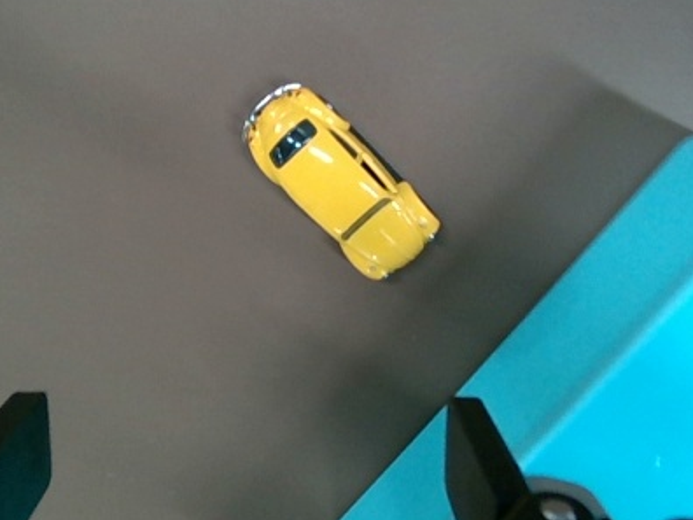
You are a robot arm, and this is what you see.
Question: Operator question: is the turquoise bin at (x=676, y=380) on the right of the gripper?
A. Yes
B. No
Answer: A. Yes

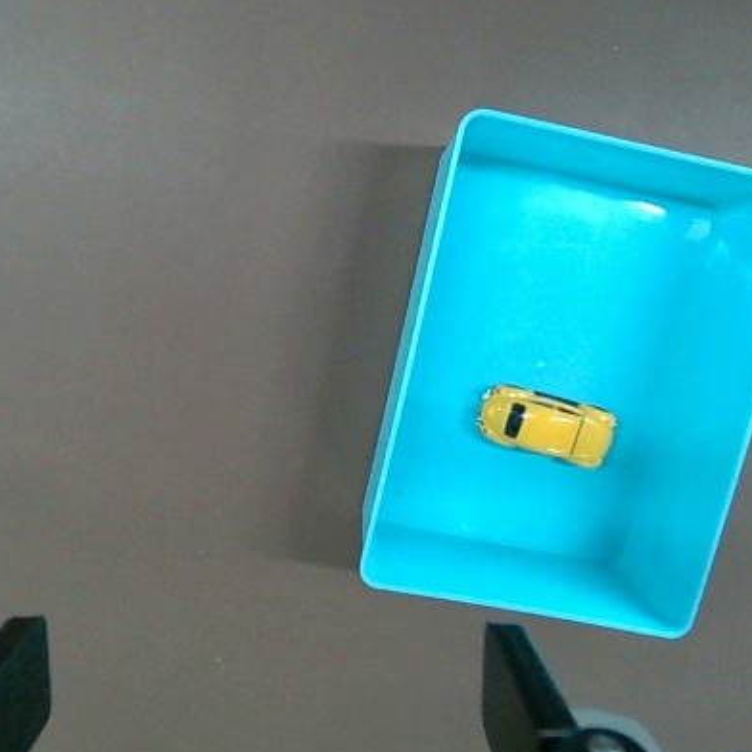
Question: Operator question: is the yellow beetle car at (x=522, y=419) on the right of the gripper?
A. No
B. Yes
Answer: B. Yes

